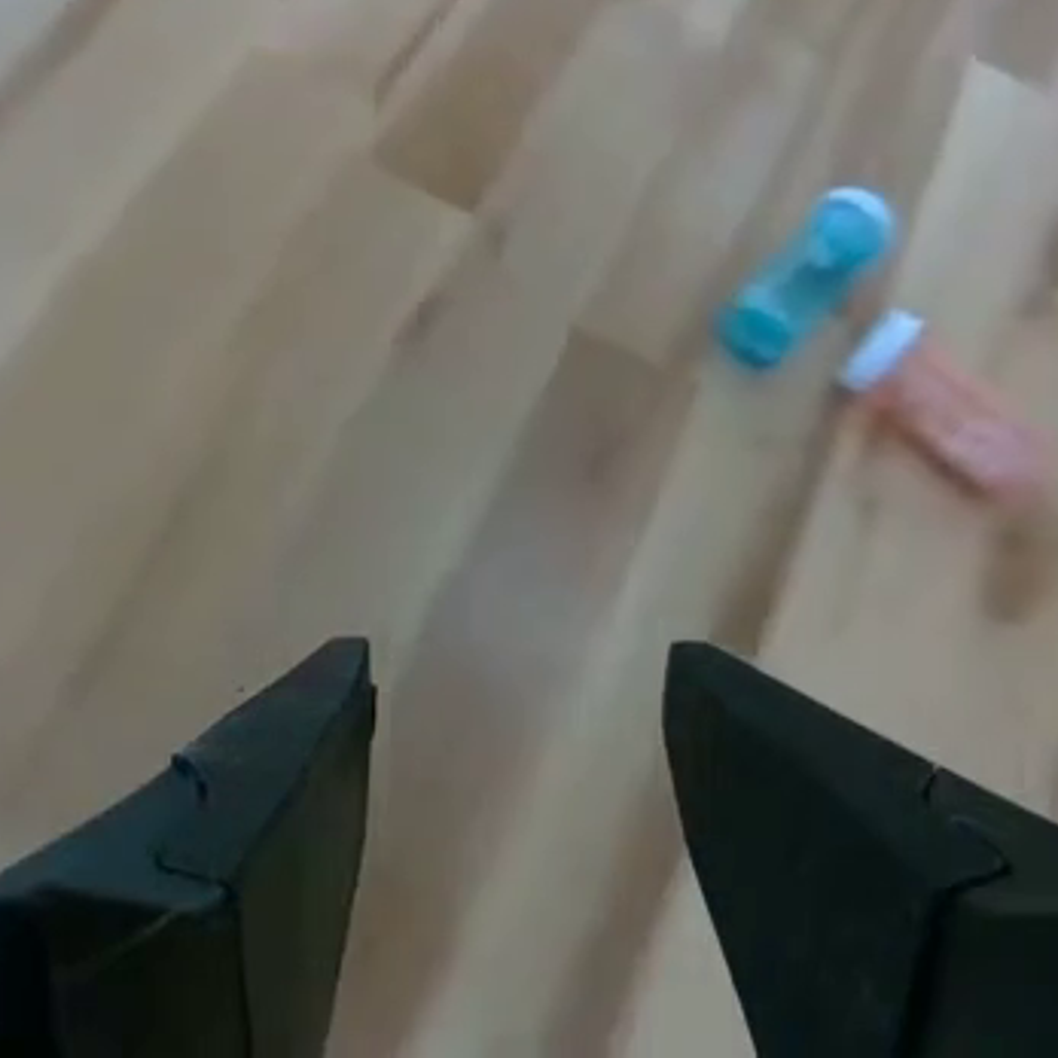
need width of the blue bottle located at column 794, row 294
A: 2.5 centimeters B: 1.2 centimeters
A

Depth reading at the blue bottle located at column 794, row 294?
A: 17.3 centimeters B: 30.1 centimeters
B

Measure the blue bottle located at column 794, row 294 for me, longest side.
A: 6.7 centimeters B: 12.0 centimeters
A

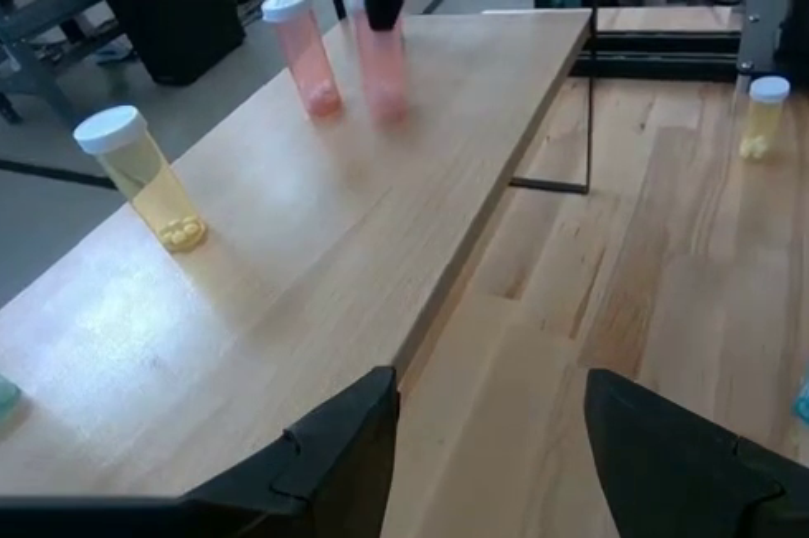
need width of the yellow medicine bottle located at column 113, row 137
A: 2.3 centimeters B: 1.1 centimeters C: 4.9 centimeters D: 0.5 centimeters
A

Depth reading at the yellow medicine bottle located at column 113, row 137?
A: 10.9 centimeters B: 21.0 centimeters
B

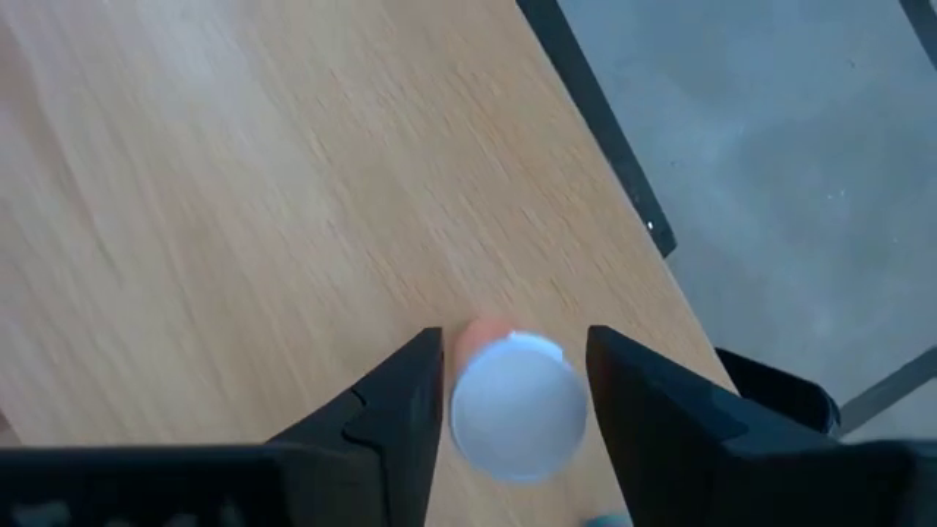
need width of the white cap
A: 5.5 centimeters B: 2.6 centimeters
B

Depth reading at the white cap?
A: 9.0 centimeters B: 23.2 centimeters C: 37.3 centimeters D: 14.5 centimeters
A

